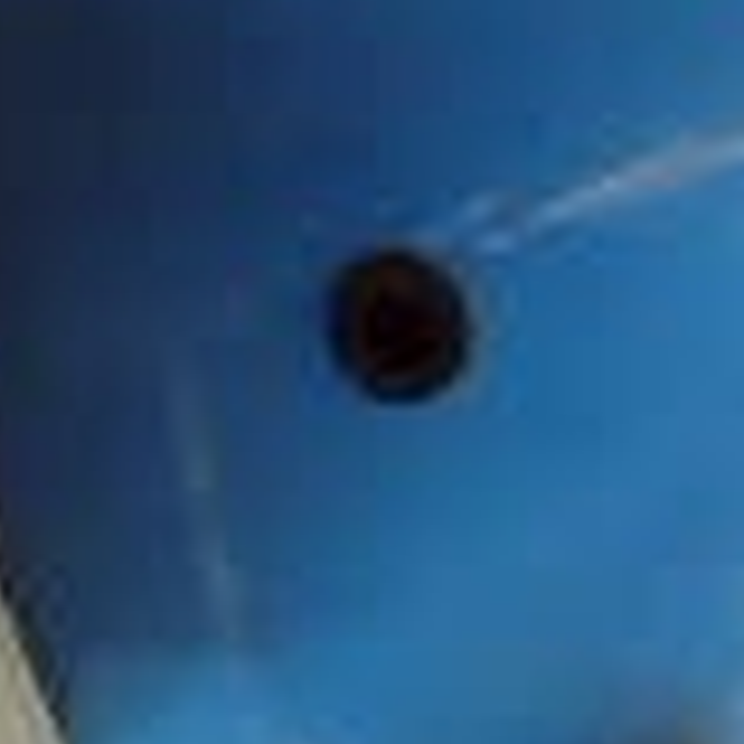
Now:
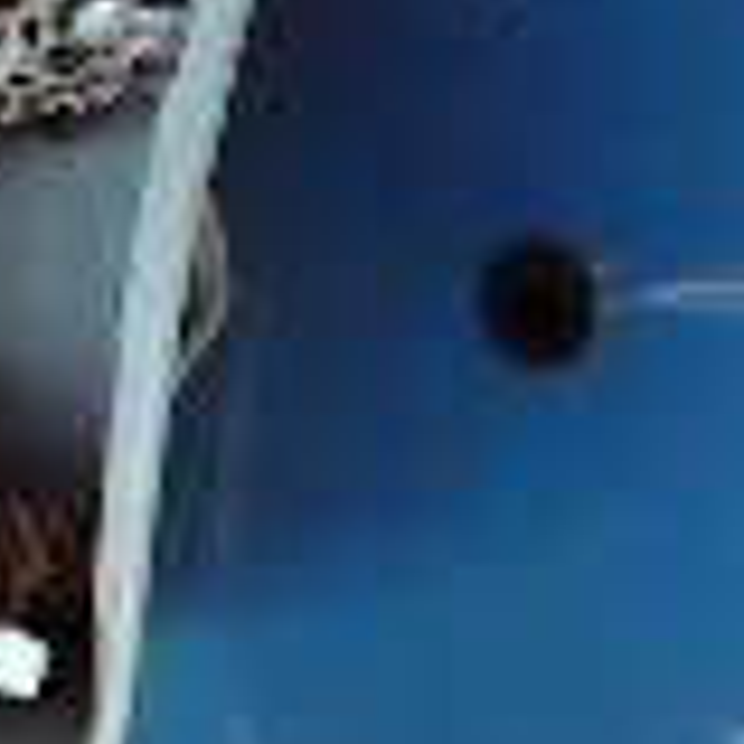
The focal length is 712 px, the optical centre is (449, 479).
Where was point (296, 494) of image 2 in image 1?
[197, 595]
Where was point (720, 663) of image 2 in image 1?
[727, 591]
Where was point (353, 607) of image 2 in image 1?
[306, 689]
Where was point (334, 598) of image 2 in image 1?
[281, 687]
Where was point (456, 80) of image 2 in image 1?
[217, 73]
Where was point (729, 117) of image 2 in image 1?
[545, 8]
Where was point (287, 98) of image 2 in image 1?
[31, 166]
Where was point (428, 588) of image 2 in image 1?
[381, 638]
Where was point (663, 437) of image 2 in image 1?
[586, 380]
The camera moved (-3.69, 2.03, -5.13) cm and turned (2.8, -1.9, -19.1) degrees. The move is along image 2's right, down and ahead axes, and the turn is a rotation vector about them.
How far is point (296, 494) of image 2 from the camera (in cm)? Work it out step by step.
Match in image 1: (197, 595)
Lens distortion: too large to triangulate
Depth by eye ≈ 35.4 cm
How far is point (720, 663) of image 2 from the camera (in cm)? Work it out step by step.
Match in image 1: (727, 591)
Lens distortion: too large to triangulate
Depth by eye ≈ 49.8 cm
